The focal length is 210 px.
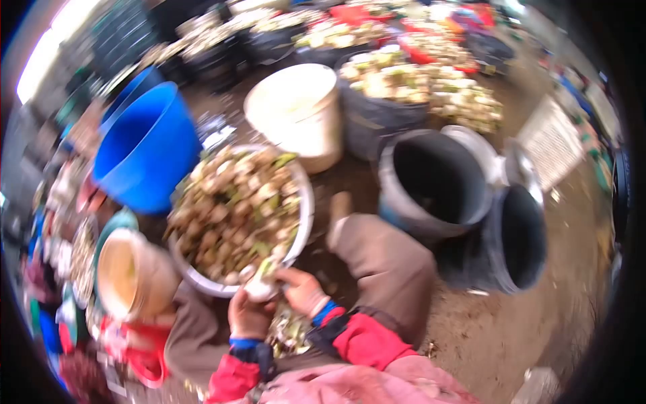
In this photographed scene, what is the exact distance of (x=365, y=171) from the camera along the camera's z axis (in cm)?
88.6

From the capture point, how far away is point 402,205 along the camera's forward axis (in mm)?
459

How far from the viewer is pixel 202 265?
0.620 metres

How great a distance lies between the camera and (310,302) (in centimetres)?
37.9

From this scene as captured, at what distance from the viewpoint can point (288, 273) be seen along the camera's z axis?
411mm

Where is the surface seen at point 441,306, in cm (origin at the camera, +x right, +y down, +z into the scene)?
(48.4, 41.9, 59.7)

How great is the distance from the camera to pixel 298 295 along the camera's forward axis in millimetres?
384

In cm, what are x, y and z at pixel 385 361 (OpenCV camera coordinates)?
(12.2, 28.2, 25.5)

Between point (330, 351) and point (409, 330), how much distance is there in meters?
0.165

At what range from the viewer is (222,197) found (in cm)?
64.0

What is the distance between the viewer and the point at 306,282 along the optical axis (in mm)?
399

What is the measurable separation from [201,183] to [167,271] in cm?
31.3

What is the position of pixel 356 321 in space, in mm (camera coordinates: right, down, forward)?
(82, 246, 348)

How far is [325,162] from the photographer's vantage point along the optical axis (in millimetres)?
817
